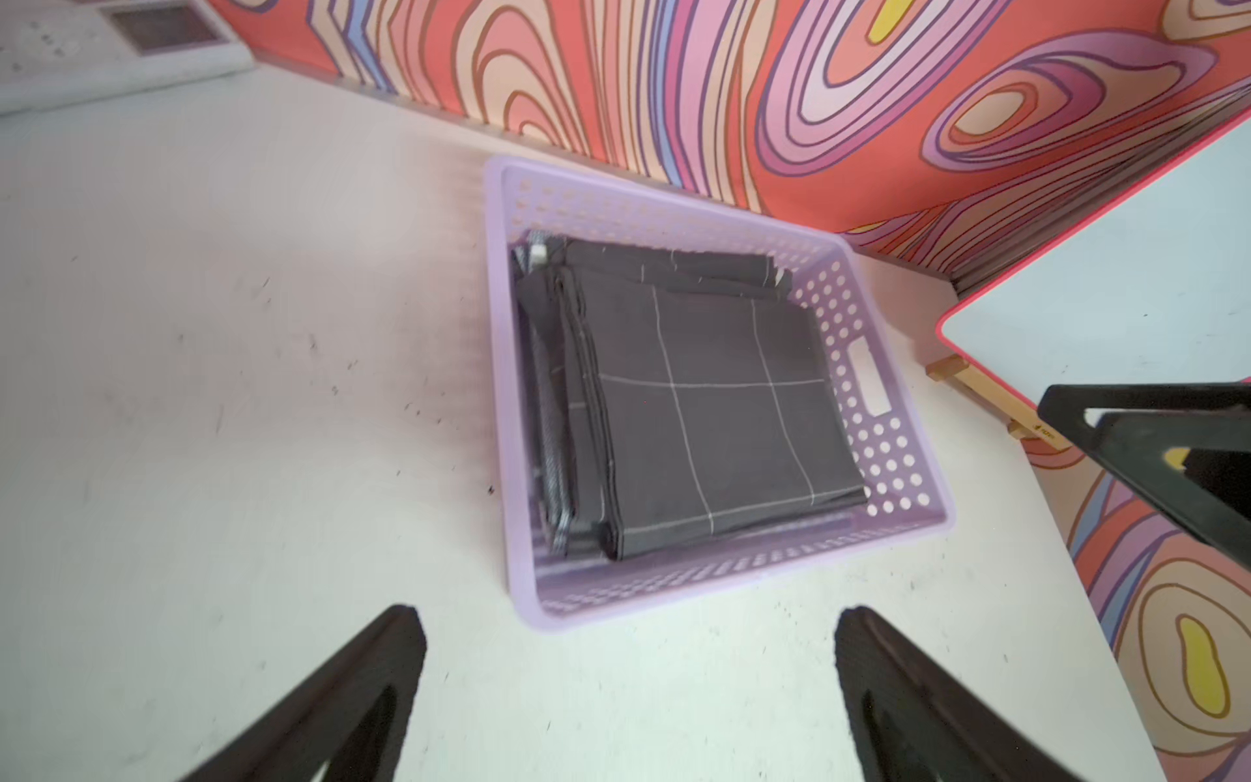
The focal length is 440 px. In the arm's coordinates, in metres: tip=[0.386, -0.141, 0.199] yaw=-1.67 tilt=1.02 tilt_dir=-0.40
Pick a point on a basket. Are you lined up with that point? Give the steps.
Basket: at (697, 574)
Spot straight below the gripper: (484, 630)
Offset right in the image ≈ 0.102 m
Offset up in the image ≈ 0.025 m
Image right, in the arm's axes = (cos(yaw), sin(yaw)) = (cos(-1.67), sin(-1.67)) = (-0.099, -0.995)
Image up, in the arm's axes = (-sin(yaw), cos(yaw)) = (0.995, -0.099)
Move = offset right × image right + offset up × image up = 0.102 × (-0.099, -0.995) + 0.025 × (0.995, -0.099) = (0.015, -0.104) m
New position = tip + move = (0.386, -0.141) + (0.015, -0.104) = (0.401, -0.245) m
Distance to move = √(0.015² + (-0.104)²) = 0.105 m
Lined up (within 0.02 m)? 0.105 ≥ 0.02, so no
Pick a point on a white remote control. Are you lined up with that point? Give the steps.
White remote control: at (115, 53)
Spot straight below the gripper: (484, 630)
Offset right in the image ≈ -0.261 m
Offset up in the image ≈ 0.291 m
Image right, in the arm's axes = (cos(yaw), sin(yaw)) = (cos(-1.67), sin(-1.67)) = (-0.099, -0.995)
Image up, in the arm's axes = (-sin(yaw), cos(yaw)) = (0.995, -0.099)
Move = offset right × image right + offset up × image up = -0.261 × (-0.099, -0.995) + 0.291 × (0.995, -0.099) = (0.315, 0.231) m
New position = tip + move = (0.386, -0.141) + (0.315, 0.231) = (0.701, 0.090) m
Distance to move = √(0.315² + 0.231²) = 0.391 m
Lined up (within 0.02 m)? 0.391 ≥ 0.02, so no
